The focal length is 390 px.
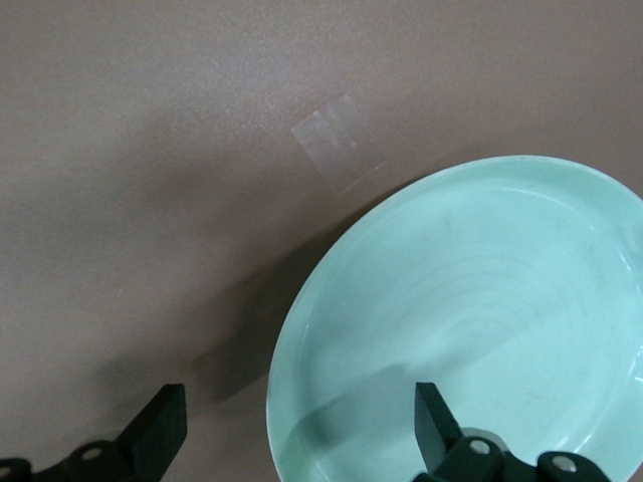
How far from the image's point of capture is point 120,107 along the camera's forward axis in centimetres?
12.9

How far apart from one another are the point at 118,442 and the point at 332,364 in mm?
80

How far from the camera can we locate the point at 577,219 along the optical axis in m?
0.166

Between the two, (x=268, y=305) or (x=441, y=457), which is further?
(x=268, y=305)

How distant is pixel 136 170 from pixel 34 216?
0.123ft

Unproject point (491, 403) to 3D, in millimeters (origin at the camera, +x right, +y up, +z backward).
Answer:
(78, -73, -180)

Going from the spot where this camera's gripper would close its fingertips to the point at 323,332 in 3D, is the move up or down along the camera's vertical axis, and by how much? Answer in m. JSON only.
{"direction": "up", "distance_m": 0.027}

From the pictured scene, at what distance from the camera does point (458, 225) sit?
0.518ft

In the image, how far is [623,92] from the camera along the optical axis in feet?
0.526

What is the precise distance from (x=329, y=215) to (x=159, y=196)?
0.062 metres

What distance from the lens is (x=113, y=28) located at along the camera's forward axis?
124 mm

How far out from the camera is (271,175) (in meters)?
0.142

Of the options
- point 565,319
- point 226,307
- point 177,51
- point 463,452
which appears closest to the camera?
point 463,452

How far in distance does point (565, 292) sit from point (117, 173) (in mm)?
190

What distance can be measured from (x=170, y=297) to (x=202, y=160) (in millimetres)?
52

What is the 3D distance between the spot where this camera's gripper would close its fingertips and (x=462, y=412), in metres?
0.076

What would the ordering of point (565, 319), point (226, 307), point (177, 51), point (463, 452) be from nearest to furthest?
point (463, 452), point (177, 51), point (226, 307), point (565, 319)

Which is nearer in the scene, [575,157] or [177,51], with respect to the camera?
[177,51]

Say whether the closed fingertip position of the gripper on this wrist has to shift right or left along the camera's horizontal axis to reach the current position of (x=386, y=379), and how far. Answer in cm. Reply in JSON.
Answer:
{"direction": "right", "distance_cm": 3.7}

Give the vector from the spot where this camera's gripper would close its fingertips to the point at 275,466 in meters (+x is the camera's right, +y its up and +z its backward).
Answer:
(-0.011, -0.034, -0.005)

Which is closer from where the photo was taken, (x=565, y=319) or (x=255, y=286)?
(x=255, y=286)

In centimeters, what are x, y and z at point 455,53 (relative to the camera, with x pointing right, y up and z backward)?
(4.9, 7.2, -14.5)

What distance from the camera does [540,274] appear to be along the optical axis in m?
0.170

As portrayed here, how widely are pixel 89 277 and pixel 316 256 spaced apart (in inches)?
3.26

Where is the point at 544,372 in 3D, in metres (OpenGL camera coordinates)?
(0.103, -0.059, -0.181)

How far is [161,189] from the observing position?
0.449 ft

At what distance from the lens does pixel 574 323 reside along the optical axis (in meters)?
0.178
